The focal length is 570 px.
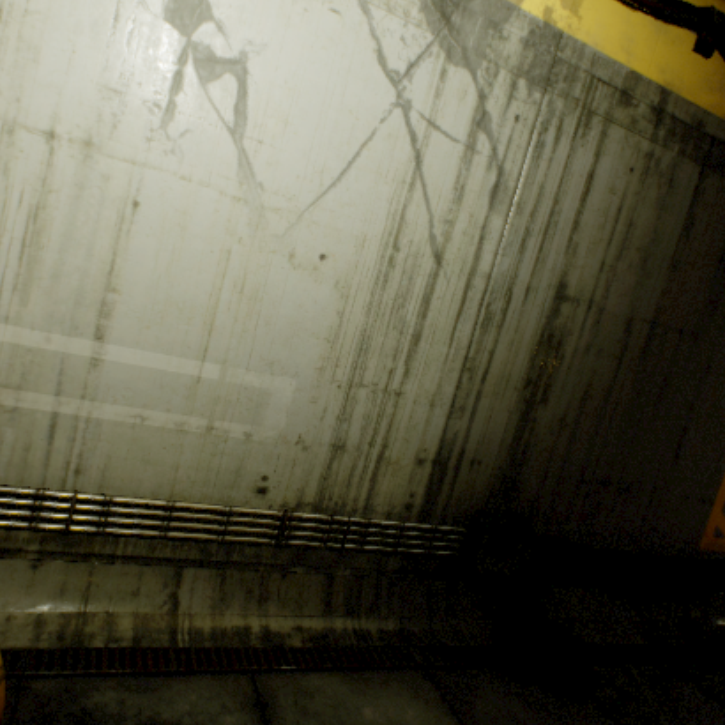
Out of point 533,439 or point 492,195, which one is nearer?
point 492,195

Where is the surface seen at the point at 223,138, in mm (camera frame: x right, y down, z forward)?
(-975, -1567, 3852)

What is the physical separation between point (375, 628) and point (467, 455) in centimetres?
172

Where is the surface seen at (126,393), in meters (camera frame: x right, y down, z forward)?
(-1.70, 0.22, 3.99)

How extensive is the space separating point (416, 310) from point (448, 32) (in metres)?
2.17

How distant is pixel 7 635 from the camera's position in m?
3.76

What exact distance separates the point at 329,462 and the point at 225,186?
235 centimetres

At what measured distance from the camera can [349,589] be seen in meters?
5.11

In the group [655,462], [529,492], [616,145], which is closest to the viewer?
[616,145]

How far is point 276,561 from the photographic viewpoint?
4789mm

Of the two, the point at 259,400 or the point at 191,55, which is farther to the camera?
the point at 259,400

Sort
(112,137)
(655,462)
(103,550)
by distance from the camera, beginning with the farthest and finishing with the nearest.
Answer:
(655,462) > (103,550) > (112,137)

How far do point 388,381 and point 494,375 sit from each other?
3.52 ft

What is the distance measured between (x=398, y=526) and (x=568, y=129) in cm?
379

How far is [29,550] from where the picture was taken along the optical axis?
3.97 m

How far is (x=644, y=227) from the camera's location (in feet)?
18.2

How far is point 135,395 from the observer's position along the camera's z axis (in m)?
4.01

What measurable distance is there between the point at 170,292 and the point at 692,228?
5087mm

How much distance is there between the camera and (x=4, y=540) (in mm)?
3886

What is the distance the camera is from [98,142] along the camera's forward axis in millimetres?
3549

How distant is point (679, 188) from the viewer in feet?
18.4

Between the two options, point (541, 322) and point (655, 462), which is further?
point (655, 462)

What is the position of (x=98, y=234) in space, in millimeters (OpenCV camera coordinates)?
(-1777, -863, 3674)
